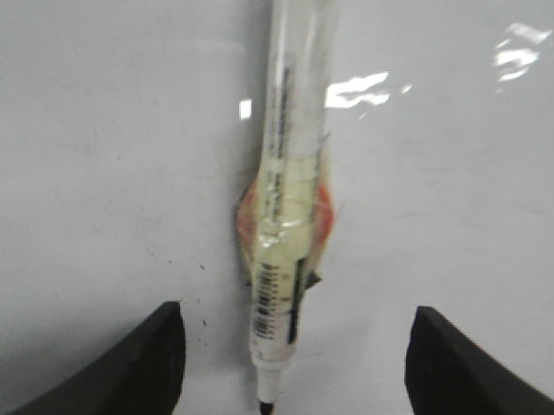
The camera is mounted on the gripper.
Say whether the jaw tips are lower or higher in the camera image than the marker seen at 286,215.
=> Lower
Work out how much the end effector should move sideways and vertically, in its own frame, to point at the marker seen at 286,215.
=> 0.3 centimeters left, then 2.5 centimeters up
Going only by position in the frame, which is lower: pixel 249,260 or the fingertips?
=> The fingertips
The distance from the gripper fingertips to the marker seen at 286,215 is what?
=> About 3.2 centimeters
